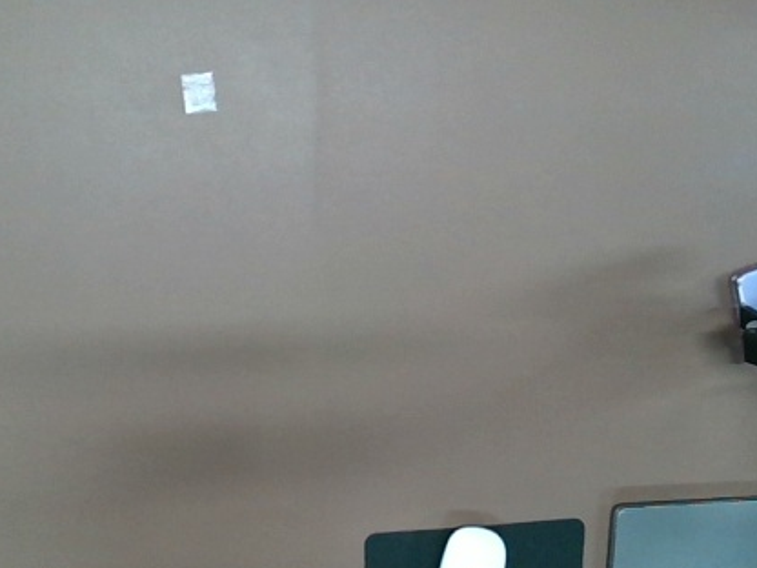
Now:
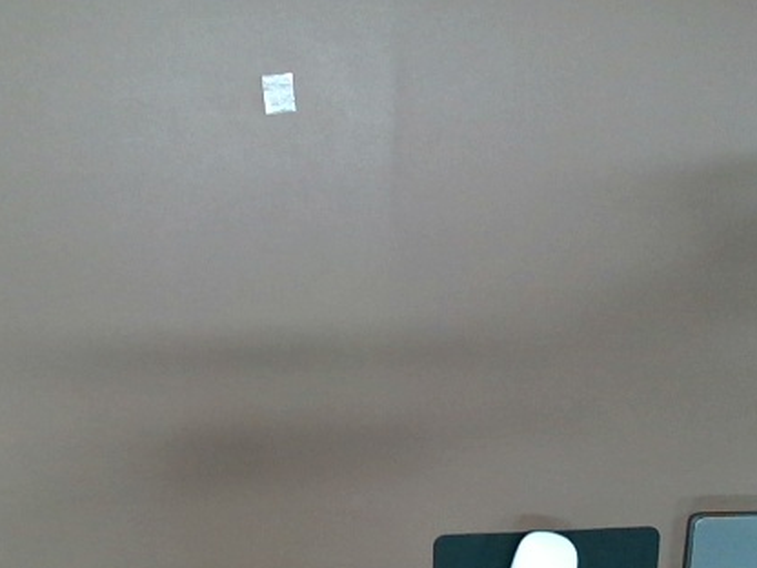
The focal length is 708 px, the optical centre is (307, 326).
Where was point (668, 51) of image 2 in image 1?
[582, 53]
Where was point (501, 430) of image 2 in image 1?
[429, 427]
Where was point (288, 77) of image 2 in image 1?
[208, 76]
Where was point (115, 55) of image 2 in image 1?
[29, 53]
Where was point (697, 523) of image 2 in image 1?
[620, 513]
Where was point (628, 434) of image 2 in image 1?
[552, 428]
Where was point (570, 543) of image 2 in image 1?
[498, 537]
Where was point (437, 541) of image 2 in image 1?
[369, 539]
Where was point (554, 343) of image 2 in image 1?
[478, 340]
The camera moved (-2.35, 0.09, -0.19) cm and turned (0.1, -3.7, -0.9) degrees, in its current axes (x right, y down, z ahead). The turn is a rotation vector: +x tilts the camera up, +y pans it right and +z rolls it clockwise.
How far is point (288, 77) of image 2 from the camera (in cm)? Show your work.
In image 1: (208, 76)
Lens distortion: small
With the camera's turn undone = (208, 76) rotated by (-0.1, 3.7, 0.9) degrees = (258, 78)
Shift in x = 258 − 288 = -30 px
Pixels from centre = 258 − 307 = -49 px
Depth = (focal length × move right − pixels from centre × move ahead) / shift = (708 × (-2.35) − (-49) × (-0.19)) / (-30) = (-1663.8 − 9.31) / (-30) = -1673.11 / (-30) = 55.8 cm
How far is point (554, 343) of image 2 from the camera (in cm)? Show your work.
In image 1: (478, 340)
Lens distortion: small
With the camera's turn undone = (478, 340) rotated by (-0.1, 3.7, 0.9) degrees = (527, 345)
Shift in x = 527 − 554 = -27 px
Pixels from centre = 527 − 307 = 220 px
Depth = (focal length × move right − pixels from centre × move ahead) / shift = (708 × (-2.35) − 220 × (-0.19)) / (-27) = (-1663.8 − (-41.8)) / (-27) = -1622 / (-27) = 60.1 cm
